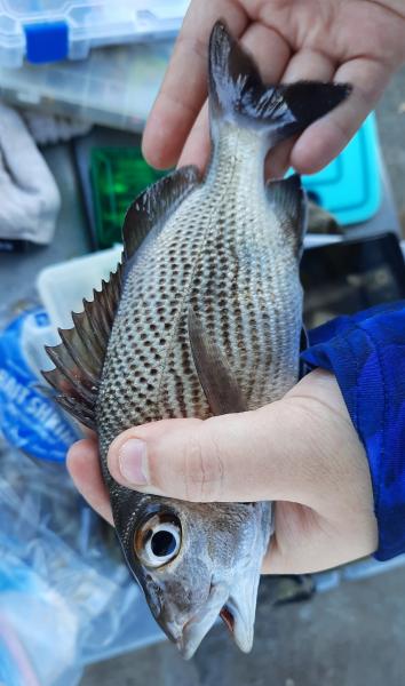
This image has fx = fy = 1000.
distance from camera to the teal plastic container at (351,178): 45.9 cm
